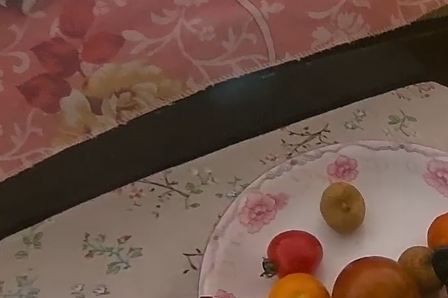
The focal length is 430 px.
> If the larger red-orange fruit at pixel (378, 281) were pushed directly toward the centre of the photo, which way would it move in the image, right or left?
left
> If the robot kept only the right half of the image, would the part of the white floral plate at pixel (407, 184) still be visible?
yes
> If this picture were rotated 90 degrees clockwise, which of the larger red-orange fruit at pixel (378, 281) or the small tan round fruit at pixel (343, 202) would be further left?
the larger red-orange fruit
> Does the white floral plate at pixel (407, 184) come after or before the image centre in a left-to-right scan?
after
